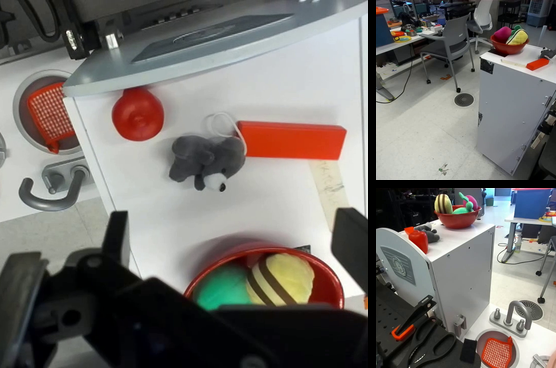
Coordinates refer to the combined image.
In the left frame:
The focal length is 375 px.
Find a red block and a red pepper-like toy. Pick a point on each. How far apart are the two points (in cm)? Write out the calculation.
Red block: at (294, 140), depth ~ 32.5 cm
Red pepper-like toy: at (139, 115), depth ~ 27.9 cm
Gap across the image ~ 13.2 cm
Depth gap = 32.5 - 27.9 = 4.6 cm
Straight-line distance = sqrt(gap across the image**2 + depth gap**2) = sqrt(13.2**2 + 4.6**2) = 14.0 cm
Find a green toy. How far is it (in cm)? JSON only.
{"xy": [222, 287], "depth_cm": 35.1}
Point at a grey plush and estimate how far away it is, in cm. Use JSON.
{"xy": [206, 158], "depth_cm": 30.3}
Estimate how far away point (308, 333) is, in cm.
8.8
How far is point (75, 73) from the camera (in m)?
0.346
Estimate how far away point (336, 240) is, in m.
0.159
